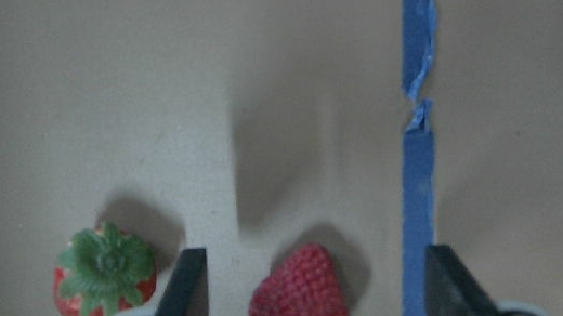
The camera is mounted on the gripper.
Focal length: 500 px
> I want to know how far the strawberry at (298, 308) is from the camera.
0.178 m.
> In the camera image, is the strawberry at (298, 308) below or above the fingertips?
Below.
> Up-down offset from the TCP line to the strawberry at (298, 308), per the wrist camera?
Down: 0.022 m.
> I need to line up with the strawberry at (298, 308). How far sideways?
Left: 0.005 m.
